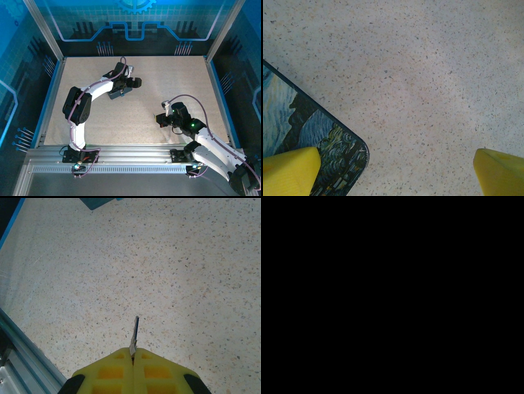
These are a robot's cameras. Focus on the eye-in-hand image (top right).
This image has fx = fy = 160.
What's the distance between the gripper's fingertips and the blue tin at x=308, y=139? I'd put it at 5.3 cm.
